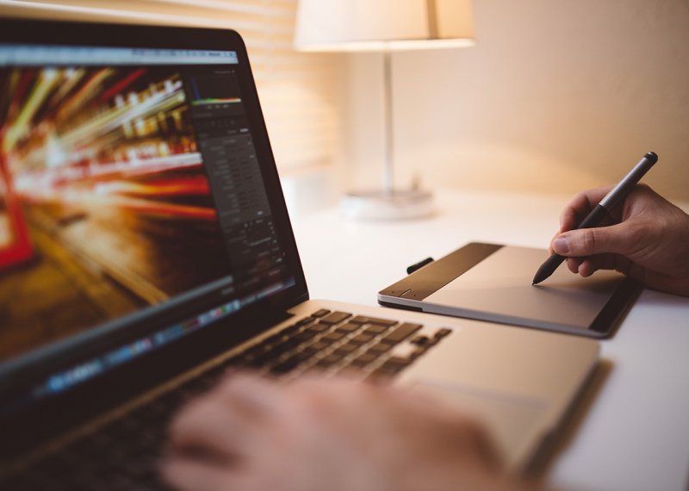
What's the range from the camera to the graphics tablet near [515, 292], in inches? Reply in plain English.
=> The distance between the lens and the graphics tablet near [515, 292] is 32.4 inches.
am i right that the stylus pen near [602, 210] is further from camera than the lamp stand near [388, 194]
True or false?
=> false
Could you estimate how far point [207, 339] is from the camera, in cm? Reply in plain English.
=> In camera coordinates, point [207, 339] has a depth of 69.7 centimeters.
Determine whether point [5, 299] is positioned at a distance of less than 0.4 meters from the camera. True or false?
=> false
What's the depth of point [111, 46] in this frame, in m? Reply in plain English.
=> In this image, the depth of point [111, 46] is roughly 0.679 meters.
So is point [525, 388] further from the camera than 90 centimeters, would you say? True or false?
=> false
